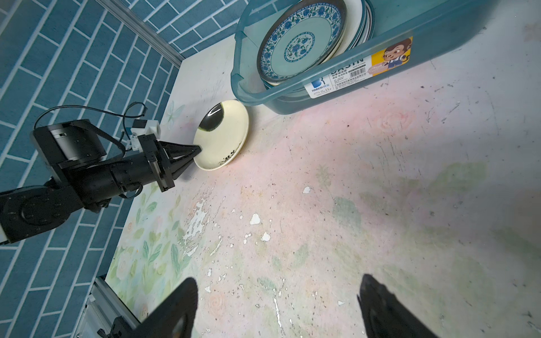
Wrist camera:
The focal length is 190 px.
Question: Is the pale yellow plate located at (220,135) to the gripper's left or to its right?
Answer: left

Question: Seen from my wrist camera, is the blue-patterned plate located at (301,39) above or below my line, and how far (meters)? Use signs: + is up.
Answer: +0.13

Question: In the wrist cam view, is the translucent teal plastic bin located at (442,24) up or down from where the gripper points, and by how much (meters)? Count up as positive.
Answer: +0.13

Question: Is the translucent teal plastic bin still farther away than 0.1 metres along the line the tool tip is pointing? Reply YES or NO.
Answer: YES

